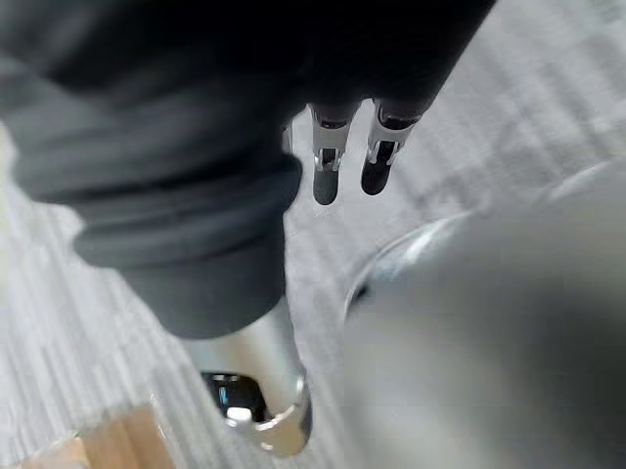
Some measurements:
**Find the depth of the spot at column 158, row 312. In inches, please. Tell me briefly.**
Somewhere near 2.8 in.

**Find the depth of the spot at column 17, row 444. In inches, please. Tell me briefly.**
Somewhere near 42.1 in.

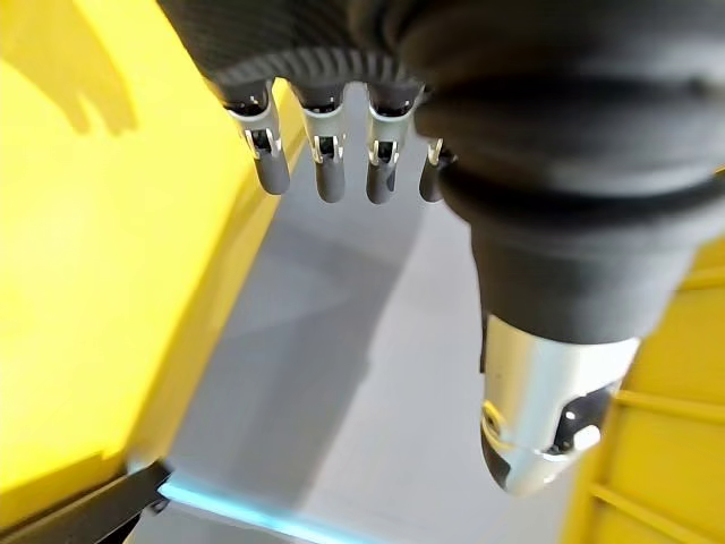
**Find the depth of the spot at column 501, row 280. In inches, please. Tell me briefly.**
Somewhere near 2.3 in.

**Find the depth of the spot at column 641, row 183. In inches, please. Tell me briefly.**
Somewhere near 1.7 in.

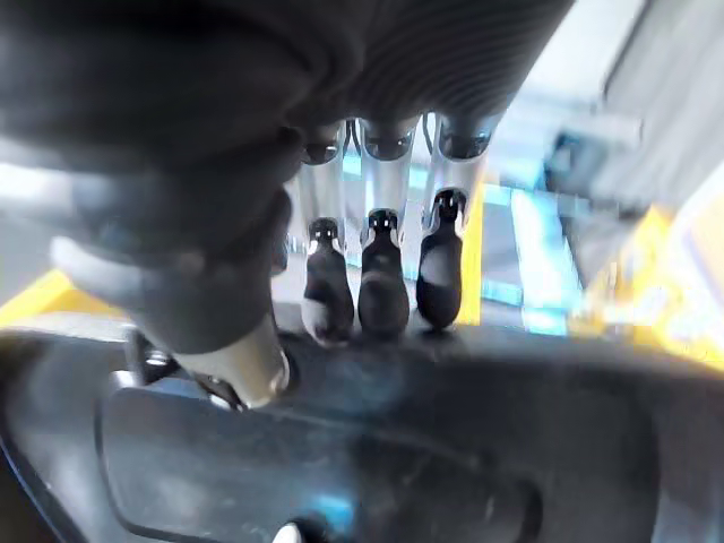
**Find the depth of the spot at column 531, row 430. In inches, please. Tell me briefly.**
Somewhere near 4.4 in.

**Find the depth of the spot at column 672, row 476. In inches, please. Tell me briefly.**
Somewhere near 4.0 in.

